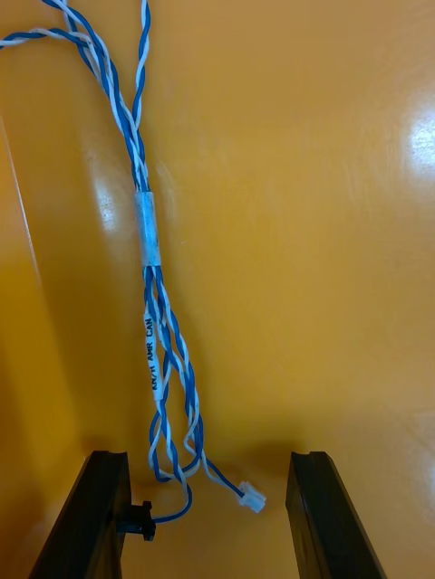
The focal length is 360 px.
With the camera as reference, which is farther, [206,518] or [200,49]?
[206,518]

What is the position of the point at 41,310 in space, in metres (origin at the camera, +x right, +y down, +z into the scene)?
(-0.050, 0.006, 0.105)

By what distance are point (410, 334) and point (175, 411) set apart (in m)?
0.072

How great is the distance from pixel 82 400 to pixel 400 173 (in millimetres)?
111

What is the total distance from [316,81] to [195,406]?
0.094 meters

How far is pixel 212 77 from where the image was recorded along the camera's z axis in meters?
0.092

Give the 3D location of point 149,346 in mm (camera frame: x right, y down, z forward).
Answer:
(-17, 16, 101)

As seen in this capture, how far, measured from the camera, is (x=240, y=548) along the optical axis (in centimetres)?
11.5

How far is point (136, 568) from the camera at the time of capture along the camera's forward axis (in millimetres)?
119

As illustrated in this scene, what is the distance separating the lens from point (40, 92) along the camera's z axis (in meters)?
0.097

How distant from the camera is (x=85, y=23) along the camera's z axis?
0.090 meters

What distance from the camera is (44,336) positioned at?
10.5cm

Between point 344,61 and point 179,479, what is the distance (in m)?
0.126

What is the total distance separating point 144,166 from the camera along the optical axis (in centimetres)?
9.6

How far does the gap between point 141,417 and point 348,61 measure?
0.114 meters

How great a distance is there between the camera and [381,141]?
91 millimetres

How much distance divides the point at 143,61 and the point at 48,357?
0.086 m

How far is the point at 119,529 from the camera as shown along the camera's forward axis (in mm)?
89

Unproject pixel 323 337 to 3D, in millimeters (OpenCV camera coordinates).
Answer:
(32, 14, 101)

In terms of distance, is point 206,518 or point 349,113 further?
point 206,518
